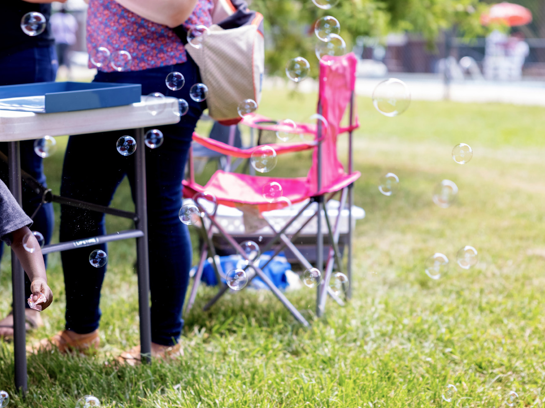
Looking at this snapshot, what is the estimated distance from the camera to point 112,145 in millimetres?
2583

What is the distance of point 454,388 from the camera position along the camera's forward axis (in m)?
2.69

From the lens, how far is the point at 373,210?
5891mm

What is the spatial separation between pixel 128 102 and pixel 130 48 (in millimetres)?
306

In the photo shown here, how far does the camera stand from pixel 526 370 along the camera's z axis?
295cm

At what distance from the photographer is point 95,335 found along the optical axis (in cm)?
287

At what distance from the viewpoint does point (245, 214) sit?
3.26 m

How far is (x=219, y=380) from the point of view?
8.66 ft

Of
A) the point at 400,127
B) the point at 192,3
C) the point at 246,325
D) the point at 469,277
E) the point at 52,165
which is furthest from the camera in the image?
the point at 400,127

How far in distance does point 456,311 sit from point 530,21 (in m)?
17.9

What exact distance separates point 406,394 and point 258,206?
986mm

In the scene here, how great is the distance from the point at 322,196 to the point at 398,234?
1.95m

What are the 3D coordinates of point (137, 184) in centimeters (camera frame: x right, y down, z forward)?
(-43, -6, 257)

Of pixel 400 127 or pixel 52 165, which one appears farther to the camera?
pixel 400 127

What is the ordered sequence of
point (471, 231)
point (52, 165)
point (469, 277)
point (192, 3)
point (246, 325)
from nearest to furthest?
point (192, 3)
point (246, 325)
point (469, 277)
point (471, 231)
point (52, 165)

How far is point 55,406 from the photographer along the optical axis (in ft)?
7.87

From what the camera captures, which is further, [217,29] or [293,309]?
[293,309]

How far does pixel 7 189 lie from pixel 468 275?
273 centimetres

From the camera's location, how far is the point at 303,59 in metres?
3.20

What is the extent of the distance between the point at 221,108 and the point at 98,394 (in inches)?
39.1

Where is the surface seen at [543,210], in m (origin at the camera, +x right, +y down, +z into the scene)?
(1.94, 0.04, 5.94)

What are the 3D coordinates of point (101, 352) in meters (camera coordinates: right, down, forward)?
(-0.62, 0.54, 2.92)

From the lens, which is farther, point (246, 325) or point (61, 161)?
point (61, 161)
